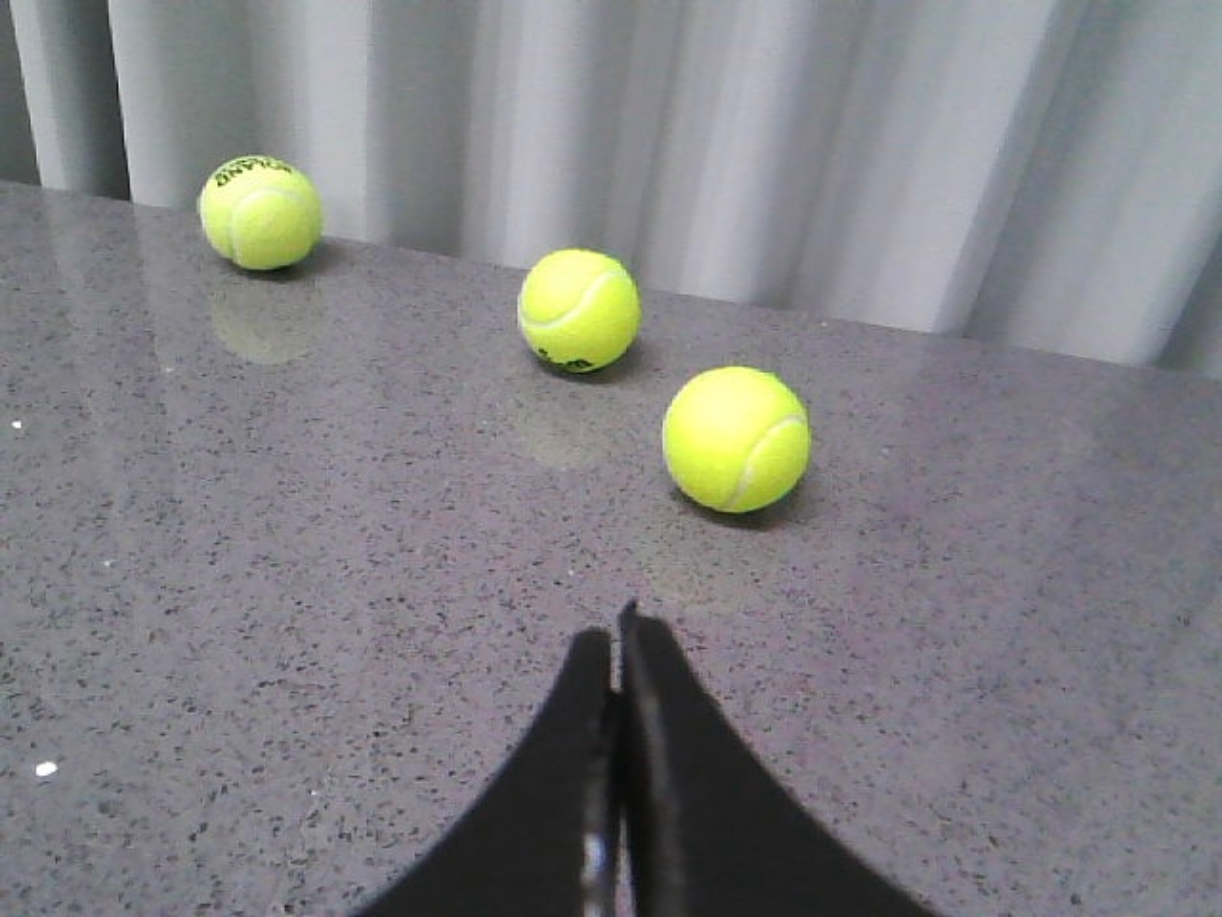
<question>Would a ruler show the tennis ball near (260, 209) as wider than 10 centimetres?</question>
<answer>No</answer>
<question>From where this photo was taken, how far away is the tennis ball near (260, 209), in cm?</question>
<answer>54.0 centimetres</answer>
